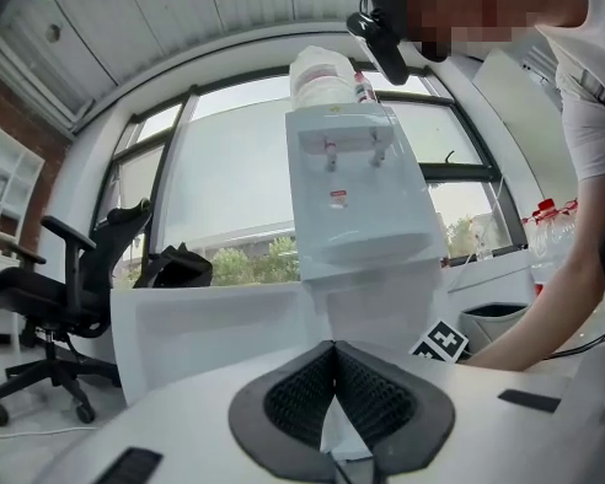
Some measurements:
Question: Check whether the distance from the camera to pixel <407, 175> exceeds 20 centimetres. Return a boolean.
Answer: true

Question: Pixel <415, 203> is how far from pixel <288, 248>? Report lengths in cm. Round it. Don't use digits.
Answer: eighty centimetres

Question: Let me know the depth of pixel <264, 87>. Report lengths in cm. Round it. Don't use digits.
Answer: one hundred fifty-two centimetres

Question: pixel <415, 203> further from lens than pixel <205, 231>
Return a boolean.
Answer: false

Question: How far do you reckon pixel <264, 87> is from pixel <407, 175>? Report lengths in cm. Round it. Don't use digits.
Answer: one hundred eighty-seven centimetres

Question: What's the depth of pixel <181, 331> in this frame? Report lengths in cm. Round it. Don't use digits.
Answer: twenty-two centimetres

